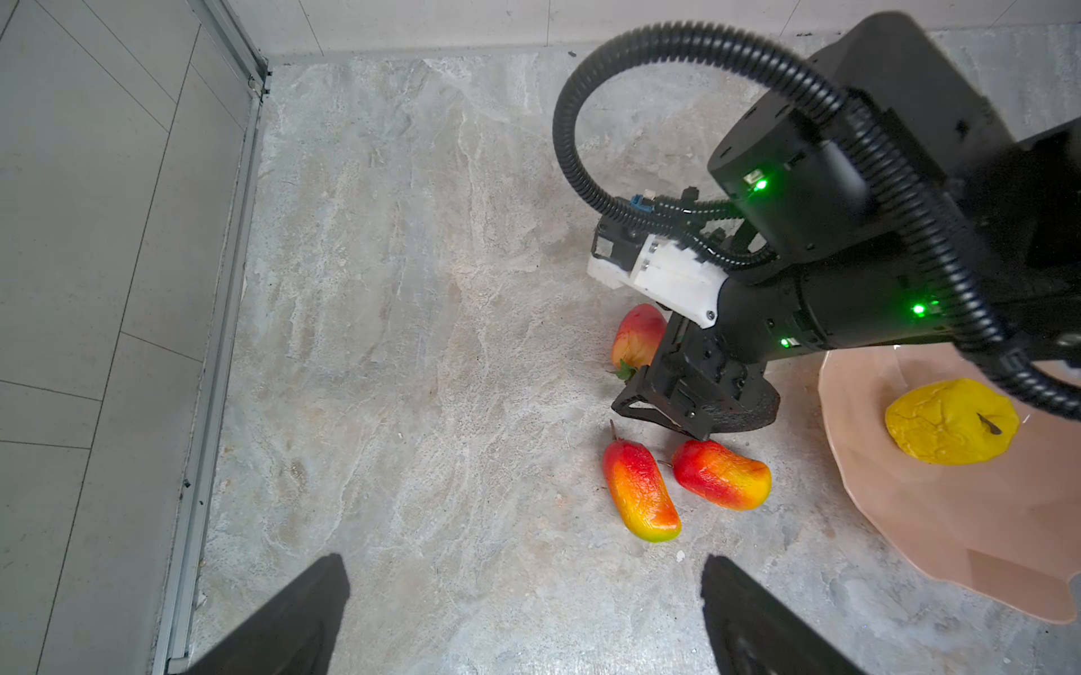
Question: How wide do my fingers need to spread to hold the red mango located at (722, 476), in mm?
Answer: It measures about 43 mm.

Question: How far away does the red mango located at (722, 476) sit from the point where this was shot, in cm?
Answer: It's 31.2 cm away.

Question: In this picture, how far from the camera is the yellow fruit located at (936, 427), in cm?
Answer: About 32.6 cm.

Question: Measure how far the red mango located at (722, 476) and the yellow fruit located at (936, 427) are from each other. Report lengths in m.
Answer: ~0.195 m

